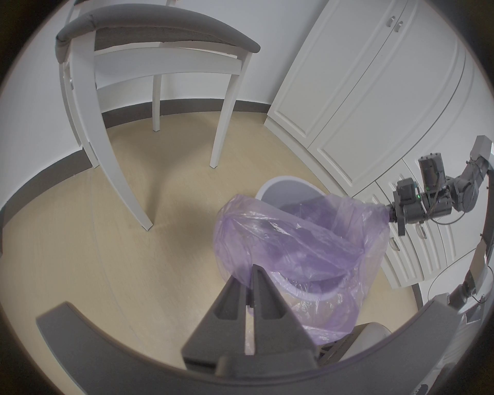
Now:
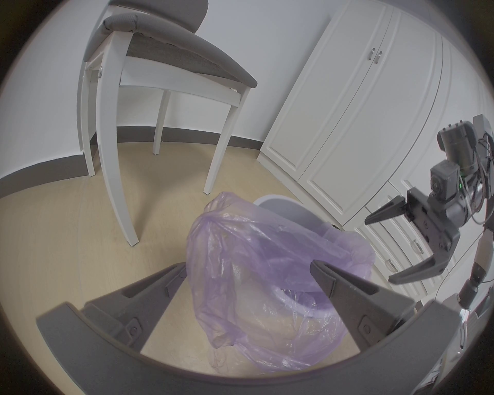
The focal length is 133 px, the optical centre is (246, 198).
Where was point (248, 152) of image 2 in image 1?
[254, 116]
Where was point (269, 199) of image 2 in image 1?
[276, 182]
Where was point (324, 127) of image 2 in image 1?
[338, 92]
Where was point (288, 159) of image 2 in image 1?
[297, 125]
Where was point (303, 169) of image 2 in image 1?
[313, 136]
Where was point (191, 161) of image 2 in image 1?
[195, 133]
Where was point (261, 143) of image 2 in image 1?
[268, 106]
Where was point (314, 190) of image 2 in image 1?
[324, 159]
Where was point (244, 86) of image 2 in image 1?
[245, 51]
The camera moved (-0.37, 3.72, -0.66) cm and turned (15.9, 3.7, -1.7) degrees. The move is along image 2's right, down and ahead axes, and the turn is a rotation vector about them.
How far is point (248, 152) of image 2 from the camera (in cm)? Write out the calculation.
In image 1: (254, 116)
Lens distortion: too large to triangulate
Estimated depth ≈ 115.9 cm
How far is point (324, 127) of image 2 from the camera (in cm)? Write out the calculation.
In image 1: (338, 92)
Lens distortion: too large to triangulate
Estimated depth ≈ 65.7 cm
